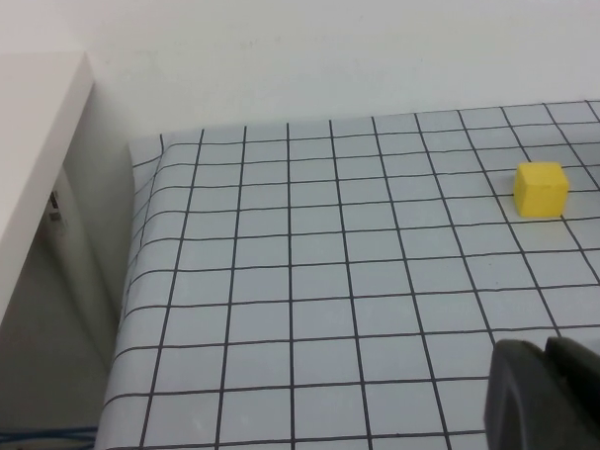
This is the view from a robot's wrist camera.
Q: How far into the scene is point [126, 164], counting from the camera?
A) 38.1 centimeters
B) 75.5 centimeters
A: B
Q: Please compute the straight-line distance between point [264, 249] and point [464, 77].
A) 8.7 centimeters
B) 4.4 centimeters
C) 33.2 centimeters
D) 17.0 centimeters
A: C
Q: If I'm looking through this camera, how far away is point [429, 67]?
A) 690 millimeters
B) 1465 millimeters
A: A
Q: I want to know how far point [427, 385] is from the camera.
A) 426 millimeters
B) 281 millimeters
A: A
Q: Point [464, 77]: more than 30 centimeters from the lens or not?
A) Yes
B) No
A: A
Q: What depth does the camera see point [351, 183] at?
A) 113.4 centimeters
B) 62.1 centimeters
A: B
